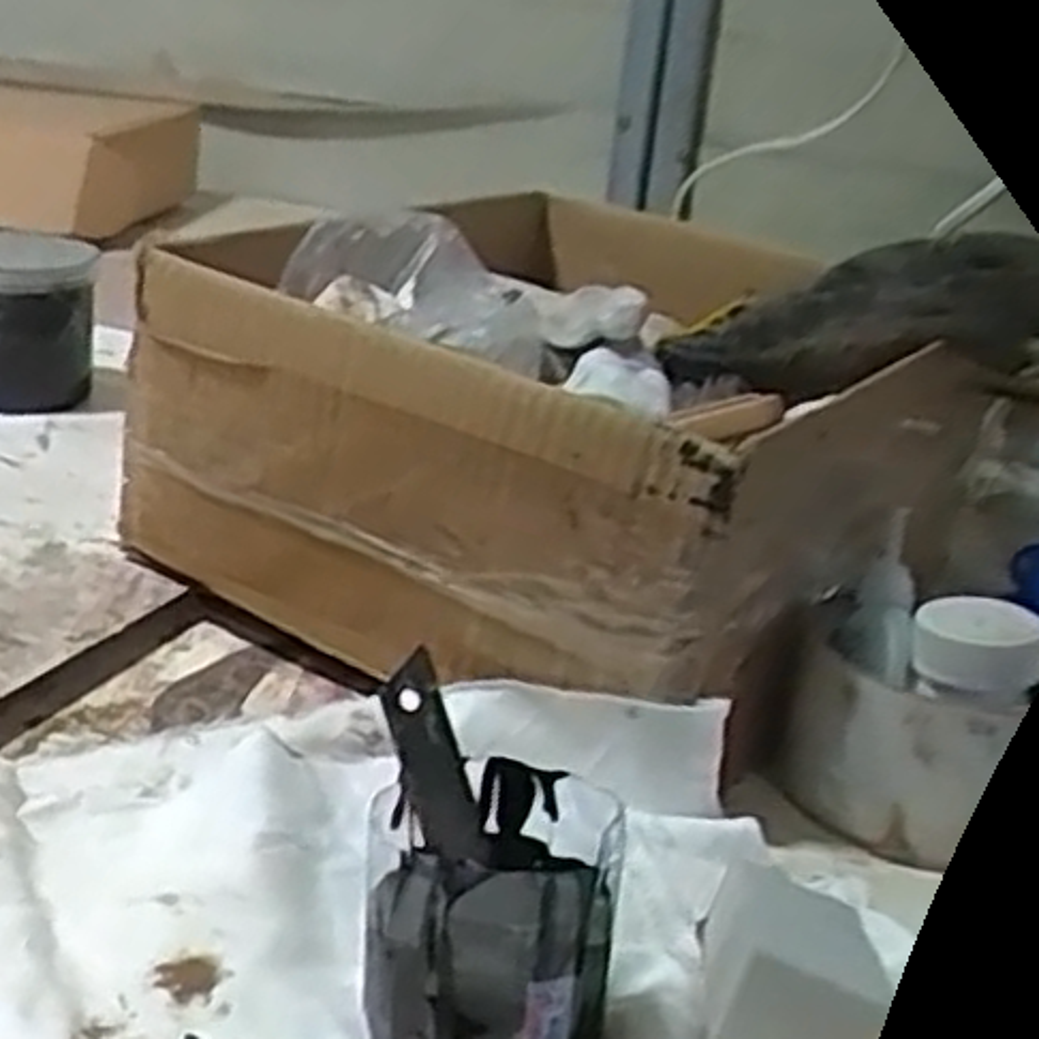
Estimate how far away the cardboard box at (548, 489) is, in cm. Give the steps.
Opposite edges: (125, 405), (939, 474)
Physical size ≈ 33.2 cm
Size in pixels = √((939 - 125)² + (474 - 405)²) = 817 px
Focal length ≈ 1420 px
Distance from the camera = focal length × physical size / size in pixels = 1420 × 33.2 / 817 = 57.7 cm
